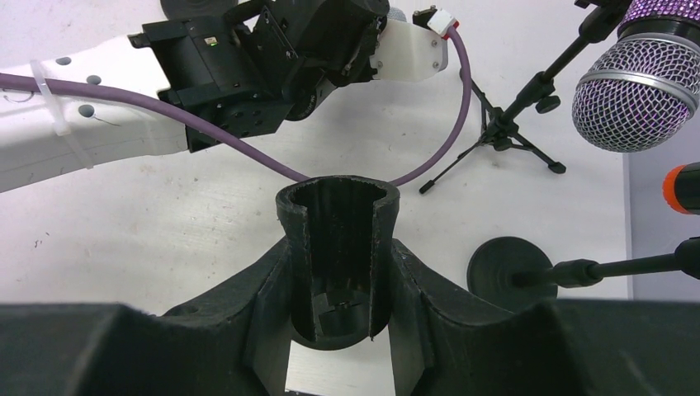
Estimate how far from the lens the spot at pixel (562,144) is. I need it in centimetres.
50.1cm, roughly.
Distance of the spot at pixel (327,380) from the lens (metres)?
The depth is 0.409m.
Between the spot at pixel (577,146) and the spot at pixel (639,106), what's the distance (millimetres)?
Looks like 386mm.
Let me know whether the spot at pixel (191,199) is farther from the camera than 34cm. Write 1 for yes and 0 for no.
1
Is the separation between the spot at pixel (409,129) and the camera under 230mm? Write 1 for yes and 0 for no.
0
